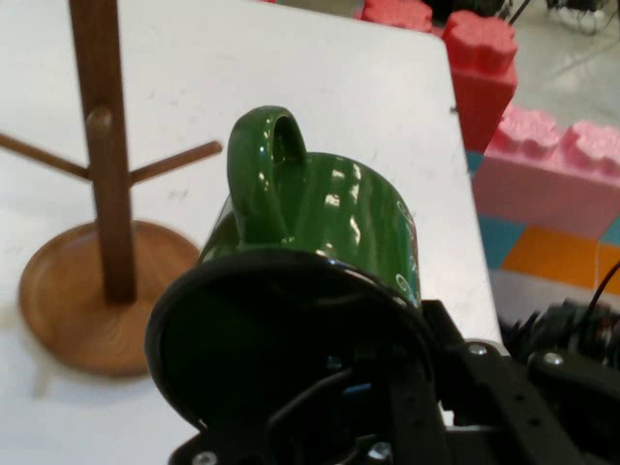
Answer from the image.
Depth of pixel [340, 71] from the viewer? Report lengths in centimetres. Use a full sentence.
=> Pixel [340, 71] sits 78.0 cm from the camera.
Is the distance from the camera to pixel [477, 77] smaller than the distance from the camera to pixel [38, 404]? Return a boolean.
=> False
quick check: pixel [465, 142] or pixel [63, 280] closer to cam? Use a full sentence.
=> Comparing pixel [465, 142] with pixel [63, 280], the nearer to the camera is pixel [63, 280].
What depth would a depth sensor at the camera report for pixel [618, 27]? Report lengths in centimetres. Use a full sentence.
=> From where the picture was taken, pixel [618, 27] is about 256.5 cm away.
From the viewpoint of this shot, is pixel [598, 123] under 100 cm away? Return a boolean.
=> False
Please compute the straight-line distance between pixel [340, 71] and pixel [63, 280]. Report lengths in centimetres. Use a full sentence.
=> The 3D distance between pixel [340, 71] and pixel [63, 280] comes to 46.4 cm.
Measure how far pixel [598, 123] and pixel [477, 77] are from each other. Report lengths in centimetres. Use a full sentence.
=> The vector from pixel [598, 123] to pixel [477, 77] has a length of 121.2 cm.
